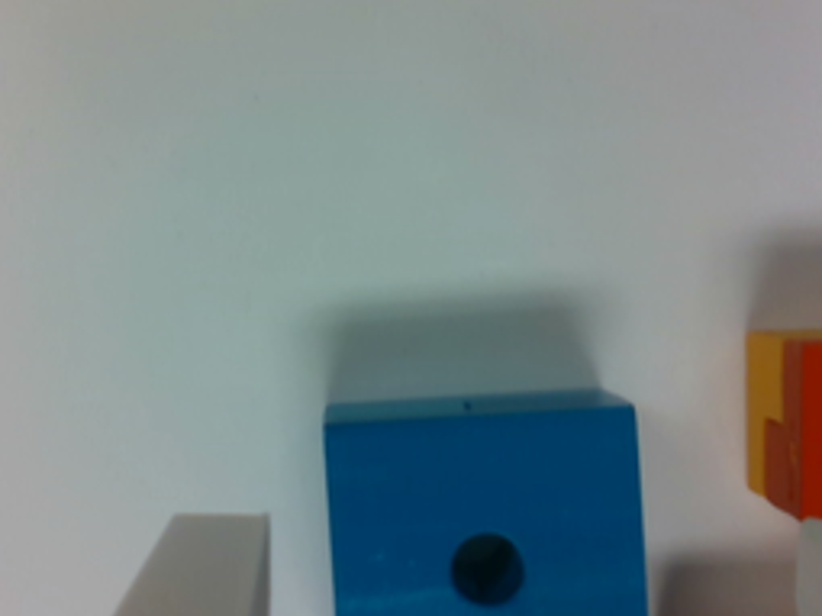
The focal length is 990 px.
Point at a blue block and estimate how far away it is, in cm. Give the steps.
Position in the image: (536, 469)
Opposite edges: (333, 544), (639, 529)
Size in the image = √((639 - 333)² + (544 - 529)²) = 306 px
Actual size ≈ 6.7 cm
Distance = focal length · actual size / size in the image = 990 · 6.7 / 306 = 21.7 cm
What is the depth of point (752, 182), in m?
0.246
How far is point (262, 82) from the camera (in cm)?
24.8
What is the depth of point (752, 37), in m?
0.245
